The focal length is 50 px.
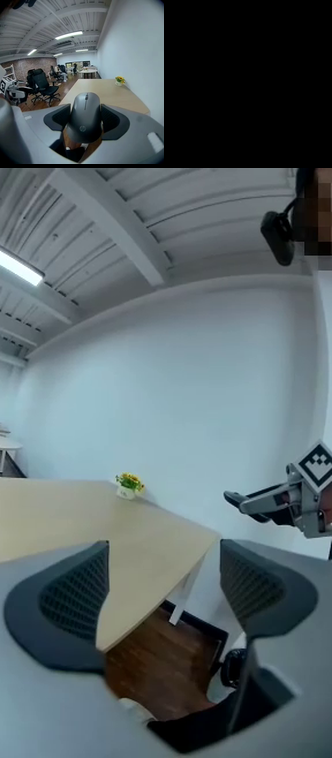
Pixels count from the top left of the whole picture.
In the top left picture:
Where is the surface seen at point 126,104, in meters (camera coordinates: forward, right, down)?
(0.368, 0.469, 0.252)

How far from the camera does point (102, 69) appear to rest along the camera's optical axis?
109.53 inches

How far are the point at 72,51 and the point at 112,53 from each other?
19.831 ft

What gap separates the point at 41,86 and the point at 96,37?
15.721 ft

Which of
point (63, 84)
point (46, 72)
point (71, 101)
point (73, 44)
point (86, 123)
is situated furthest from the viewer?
point (46, 72)

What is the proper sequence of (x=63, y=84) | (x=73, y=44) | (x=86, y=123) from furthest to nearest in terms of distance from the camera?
1. (x=73, y=44)
2. (x=63, y=84)
3. (x=86, y=123)

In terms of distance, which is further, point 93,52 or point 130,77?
point 93,52

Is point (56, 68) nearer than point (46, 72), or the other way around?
point (56, 68)

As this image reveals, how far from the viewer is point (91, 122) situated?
0.068m

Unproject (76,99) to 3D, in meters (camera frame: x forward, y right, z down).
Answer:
(0.101, -0.012, 0.038)

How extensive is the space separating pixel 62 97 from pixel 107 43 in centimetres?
282.8

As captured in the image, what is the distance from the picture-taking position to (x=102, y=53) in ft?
8.781

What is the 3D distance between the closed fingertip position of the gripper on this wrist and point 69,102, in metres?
0.494

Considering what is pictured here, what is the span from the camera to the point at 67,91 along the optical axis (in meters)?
2.357

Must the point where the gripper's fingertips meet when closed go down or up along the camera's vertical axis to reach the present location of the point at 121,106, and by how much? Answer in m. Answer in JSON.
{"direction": "down", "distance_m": 0.206}

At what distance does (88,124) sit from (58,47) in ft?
17.784

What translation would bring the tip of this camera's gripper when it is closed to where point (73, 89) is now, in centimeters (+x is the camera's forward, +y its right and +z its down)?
(69.5, -14.1, 8.0)

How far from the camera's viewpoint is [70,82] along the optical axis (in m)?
3.440

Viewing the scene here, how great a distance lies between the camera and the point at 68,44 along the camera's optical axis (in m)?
3.526

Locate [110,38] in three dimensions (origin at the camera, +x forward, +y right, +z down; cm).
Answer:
(114.7, 92.6, -148.5)

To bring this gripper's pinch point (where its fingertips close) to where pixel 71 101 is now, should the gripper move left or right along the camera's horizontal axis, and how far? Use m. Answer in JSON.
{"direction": "left", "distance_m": 0.124}

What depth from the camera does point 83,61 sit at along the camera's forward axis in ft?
20.717

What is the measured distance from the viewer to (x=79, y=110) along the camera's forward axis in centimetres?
8.1

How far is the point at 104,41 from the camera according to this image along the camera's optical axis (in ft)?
5.874

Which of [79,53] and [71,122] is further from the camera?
[79,53]

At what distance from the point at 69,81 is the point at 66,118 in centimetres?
367.7

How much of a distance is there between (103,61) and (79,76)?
274.4 centimetres
